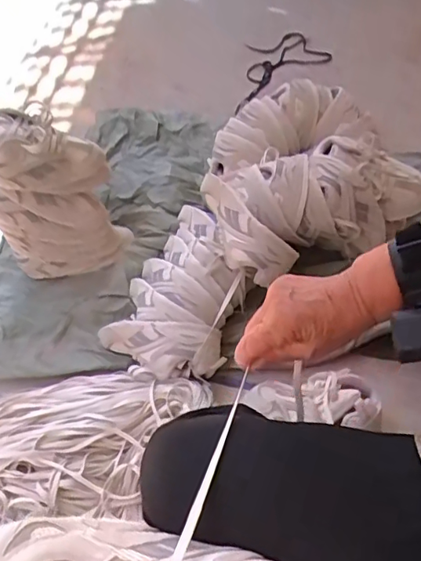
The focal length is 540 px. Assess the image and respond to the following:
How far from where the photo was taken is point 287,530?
366 mm

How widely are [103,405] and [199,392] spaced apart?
0.499 feet

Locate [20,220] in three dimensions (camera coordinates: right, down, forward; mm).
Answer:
(-363, -115, 1032)

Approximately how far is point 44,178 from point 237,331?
0.455 m

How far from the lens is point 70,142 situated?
1007 millimetres

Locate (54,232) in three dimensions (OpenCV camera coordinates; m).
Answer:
(-0.309, -0.095, 1.066)

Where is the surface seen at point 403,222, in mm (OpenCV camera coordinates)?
(361, -109, 1007)

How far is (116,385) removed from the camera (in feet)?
2.869

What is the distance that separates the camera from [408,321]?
376 mm

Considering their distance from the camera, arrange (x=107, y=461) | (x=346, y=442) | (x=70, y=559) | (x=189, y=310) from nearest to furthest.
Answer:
(x=70, y=559)
(x=346, y=442)
(x=107, y=461)
(x=189, y=310)

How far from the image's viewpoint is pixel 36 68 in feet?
5.928

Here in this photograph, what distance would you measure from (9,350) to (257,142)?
2.123 ft

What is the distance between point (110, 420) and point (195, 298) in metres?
0.243

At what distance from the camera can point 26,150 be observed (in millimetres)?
940

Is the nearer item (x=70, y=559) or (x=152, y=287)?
(x=70, y=559)

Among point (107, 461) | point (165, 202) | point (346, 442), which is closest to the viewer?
point (346, 442)

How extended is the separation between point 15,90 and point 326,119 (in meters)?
1.064

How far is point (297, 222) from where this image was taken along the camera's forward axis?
0.910 metres

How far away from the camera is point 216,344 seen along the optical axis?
90.5 centimetres

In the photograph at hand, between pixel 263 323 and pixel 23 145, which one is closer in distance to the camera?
pixel 263 323

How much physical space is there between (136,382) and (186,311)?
143 millimetres

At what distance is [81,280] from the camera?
3.657 ft

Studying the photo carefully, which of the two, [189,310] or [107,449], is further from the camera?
[189,310]
